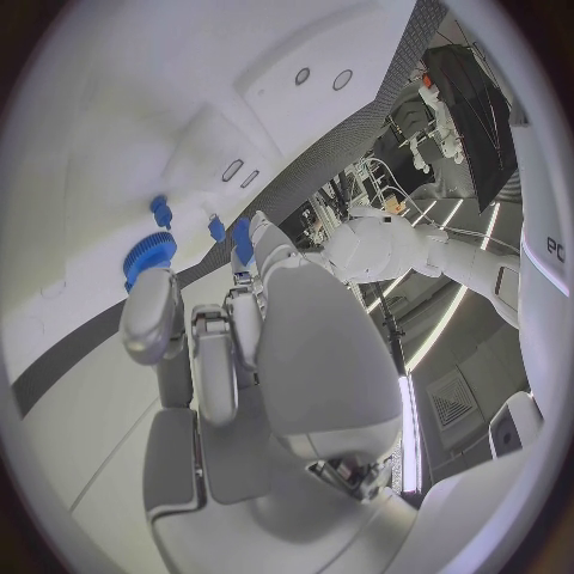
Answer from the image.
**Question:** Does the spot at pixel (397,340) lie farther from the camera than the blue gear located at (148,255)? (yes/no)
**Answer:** Yes.

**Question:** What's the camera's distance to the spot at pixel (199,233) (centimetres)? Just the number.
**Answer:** 20.4

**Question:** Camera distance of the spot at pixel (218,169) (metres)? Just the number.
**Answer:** 0.122

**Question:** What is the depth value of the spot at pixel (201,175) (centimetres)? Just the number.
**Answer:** 11.3

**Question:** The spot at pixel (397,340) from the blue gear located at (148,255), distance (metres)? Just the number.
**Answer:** 0.816

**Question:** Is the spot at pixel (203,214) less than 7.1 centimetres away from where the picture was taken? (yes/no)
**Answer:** No.

